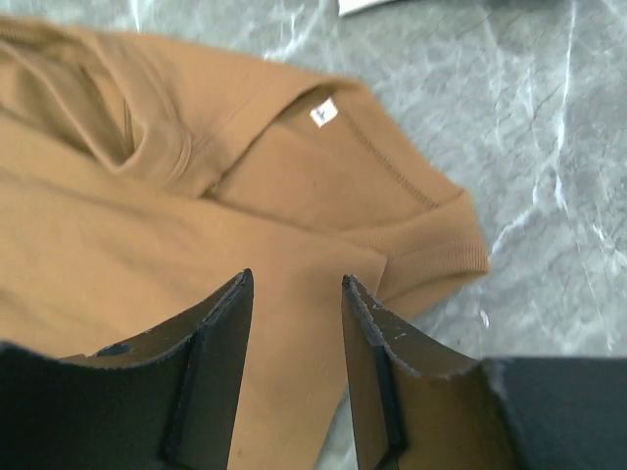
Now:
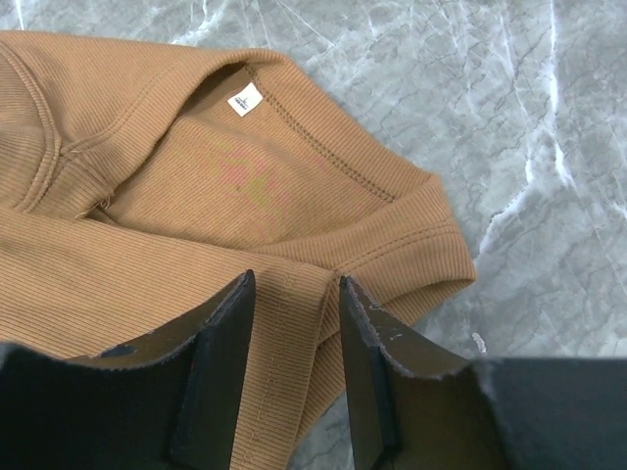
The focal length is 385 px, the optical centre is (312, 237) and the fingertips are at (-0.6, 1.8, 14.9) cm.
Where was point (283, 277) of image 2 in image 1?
[352, 258]
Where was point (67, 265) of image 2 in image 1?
[183, 232]
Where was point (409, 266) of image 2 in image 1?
[442, 258]
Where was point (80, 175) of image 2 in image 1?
[203, 164]
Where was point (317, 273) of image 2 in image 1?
[375, 257]
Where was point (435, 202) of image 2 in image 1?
[464, 212]
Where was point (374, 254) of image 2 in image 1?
[417, 246]
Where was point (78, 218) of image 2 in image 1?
[196, 197]
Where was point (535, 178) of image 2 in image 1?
[538, 200]
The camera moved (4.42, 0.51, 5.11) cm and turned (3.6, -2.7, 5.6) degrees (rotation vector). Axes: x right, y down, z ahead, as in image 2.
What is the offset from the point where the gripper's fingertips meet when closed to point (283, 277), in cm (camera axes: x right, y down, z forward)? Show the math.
In image 1: (352, 258)
Lens distortion: small
With the camera's turn undone = (352, 258) rotated by (-3.6, 2.7, -5.6) degrees = (374, 278)
Shift in x = 374 - 283 = 91 px
Pixels from centre = 374 - 312 = 62 px
Depth = (focal length * move right - pixels from centre * move ahead) / shift = (385 * 4.42 - 62 * 5.11) / 91 = (1701.7 - 316.82) / 91 = 1384.88 / 91 = 15.2 cm
Right of the camera = (x - centre x) * depth / focal length = (283 - 312) * 15.2 / 385 = -1.1 cm
Down from the camera = (y - centre y) * depth / focal length = (277 - 237) * 15.2 / 385 = 1.6 cm
Offset = (right, down, depth) - fingertips = (-1.1, 1.6, 15.2) - (-0.6, 1.8, 14.9) = (-0.5, -0.2, 0.3) cm
Is that point where the fingertips would close? yes
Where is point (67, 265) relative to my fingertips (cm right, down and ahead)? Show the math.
In image 1: (183, 232)
Lens distortion: small
With the camera's turn undone = (183, 232) rotated by (-3.6, 2.7, -5.6) degrees = (204, 268)
Shift in x = 204 - 67 = 137 px
Pixels from centre = 204 - 312 = -108 px
Depth = (focal length * move right - pixels from centre * move ahead) / shift = (385 * 4.42 - (-108) * 5.11) / 137 = (1701.7 - (-551.88)) / 137 = 2253.58 / 137 = 16.4 cm
Right of the camera ~ -10.6 cm
Down from the camera ~ 1.2 cm
Offset = (right, down, depth) - fingertips = (-10.6, 1.2, 16.4) - (-0.6, 1.8, 14.9) = (-10.0, -0.6, 1.5) cm
Is that point where the fingertips would close? no
